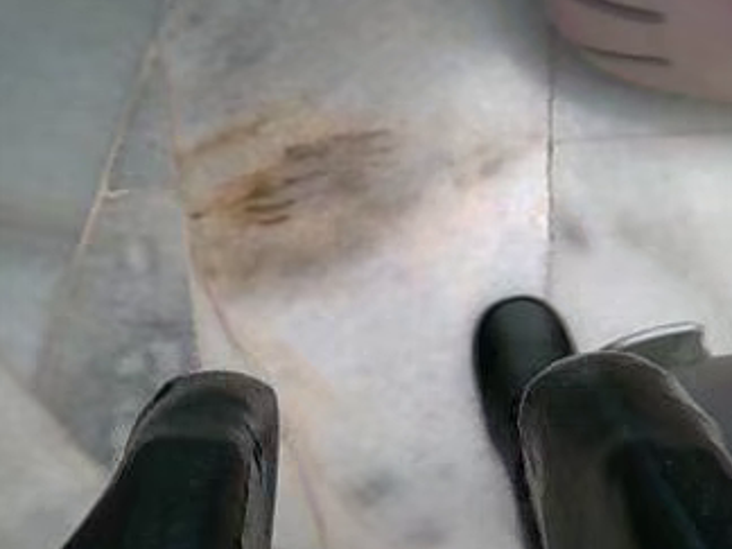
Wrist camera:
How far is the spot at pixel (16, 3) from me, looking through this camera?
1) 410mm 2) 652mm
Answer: 2
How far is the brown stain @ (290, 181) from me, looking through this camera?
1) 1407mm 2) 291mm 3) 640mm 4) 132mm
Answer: 3
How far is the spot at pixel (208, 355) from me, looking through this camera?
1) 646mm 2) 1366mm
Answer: 1
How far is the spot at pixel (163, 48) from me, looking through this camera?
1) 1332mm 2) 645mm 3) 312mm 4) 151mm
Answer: 2
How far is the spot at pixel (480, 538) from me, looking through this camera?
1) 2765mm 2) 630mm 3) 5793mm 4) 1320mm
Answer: 2
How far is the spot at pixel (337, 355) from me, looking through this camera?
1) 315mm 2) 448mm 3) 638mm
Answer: 3
